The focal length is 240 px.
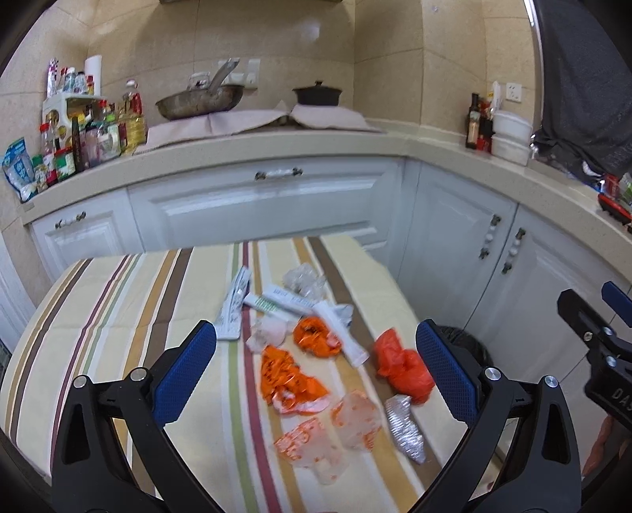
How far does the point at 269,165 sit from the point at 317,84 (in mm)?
466

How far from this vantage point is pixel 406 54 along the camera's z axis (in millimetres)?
647

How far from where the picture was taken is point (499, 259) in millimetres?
467

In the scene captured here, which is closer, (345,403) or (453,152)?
(345,403)

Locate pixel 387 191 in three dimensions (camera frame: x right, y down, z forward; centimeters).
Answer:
(22.6, -20.6, 74.6)

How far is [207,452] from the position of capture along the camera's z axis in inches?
6.46

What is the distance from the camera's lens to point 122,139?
558 millimetres

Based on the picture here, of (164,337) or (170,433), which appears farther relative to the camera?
(164,337)

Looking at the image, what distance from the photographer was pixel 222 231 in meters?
0.602

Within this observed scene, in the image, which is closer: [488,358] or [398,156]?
[488,358]

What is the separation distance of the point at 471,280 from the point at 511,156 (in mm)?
539

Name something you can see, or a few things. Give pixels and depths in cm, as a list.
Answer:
- silver foil wrapper (404,425): 18.7 cm
- striped tablecloth (118,315): 30.0 cm
- crumpled red bag (399,367): 23.0 cm
- flat sachet (234,304): 32.1 cm
- wok (199,103): 54.5 cm
- black pot (316,94): 72.1 cm

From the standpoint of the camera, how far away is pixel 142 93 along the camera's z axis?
0.669 meters

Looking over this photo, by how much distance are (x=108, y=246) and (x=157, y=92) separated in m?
0.730

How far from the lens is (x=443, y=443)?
0.559ft

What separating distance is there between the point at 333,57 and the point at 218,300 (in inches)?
47.23

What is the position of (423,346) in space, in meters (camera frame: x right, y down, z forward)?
(0.050, 0.043, 0.101)

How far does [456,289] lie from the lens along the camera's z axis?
0.620 m
